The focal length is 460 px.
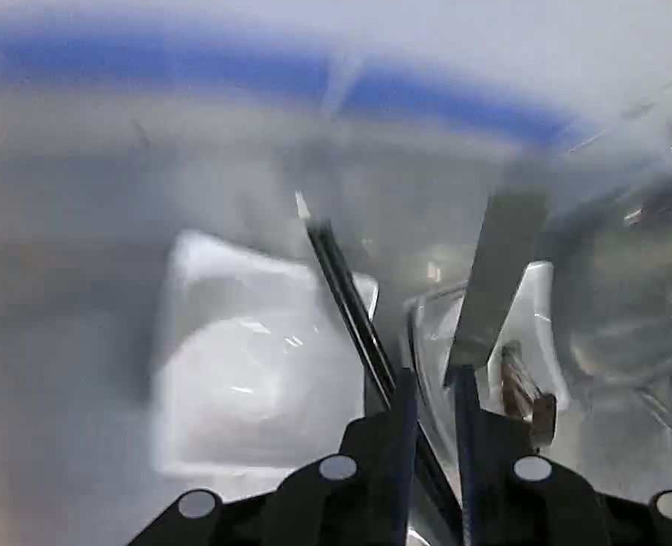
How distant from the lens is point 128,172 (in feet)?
0.685

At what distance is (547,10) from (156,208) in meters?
0.199

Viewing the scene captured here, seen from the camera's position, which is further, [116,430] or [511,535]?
[116,430]

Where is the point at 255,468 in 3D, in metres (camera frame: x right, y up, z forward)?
(-0.042, -0.091, 0.203)

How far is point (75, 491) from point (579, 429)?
0.331 m

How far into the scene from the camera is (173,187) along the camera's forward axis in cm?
21.6

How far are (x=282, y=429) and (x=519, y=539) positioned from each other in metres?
0.161

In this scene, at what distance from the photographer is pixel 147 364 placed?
19.6 cm

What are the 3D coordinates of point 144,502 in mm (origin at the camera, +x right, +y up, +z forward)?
(-94, -102, 180)

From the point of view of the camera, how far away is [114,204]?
204 millimetres

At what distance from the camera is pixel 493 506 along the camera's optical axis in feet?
0.238

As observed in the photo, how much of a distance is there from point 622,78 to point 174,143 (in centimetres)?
24.5

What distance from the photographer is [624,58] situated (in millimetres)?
185

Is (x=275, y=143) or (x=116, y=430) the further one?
(x=275, y=143)

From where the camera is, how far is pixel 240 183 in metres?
0.228

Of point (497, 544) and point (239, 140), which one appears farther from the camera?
point (239, 140)

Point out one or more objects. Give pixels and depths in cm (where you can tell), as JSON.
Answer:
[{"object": "thin black chopstick-like stick", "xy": [349, 306]}, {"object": "flat metal blade", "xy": [499, 276]}, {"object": "white tray", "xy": [237, 358], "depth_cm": 21.2}]

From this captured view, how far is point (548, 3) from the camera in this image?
0.152m
